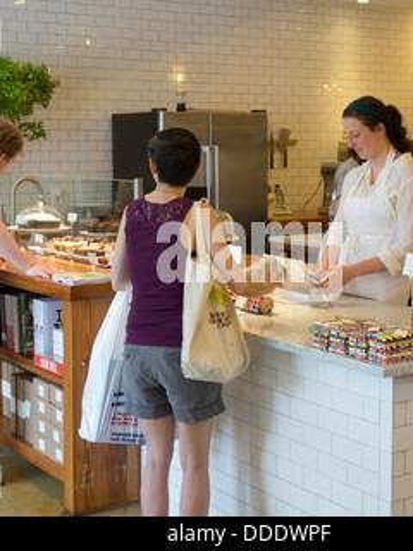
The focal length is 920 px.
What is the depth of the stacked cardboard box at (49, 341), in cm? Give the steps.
Endpoints: (48, 297), (51, 372)
True size: about 35.3 cm
Size in the image = sqrt((51 - 48)^2 + (372 - 297)^2) = 75 px
Depth = focal length * true size / size in the image = 920 * 35.3 / 75 = 433.0 cm
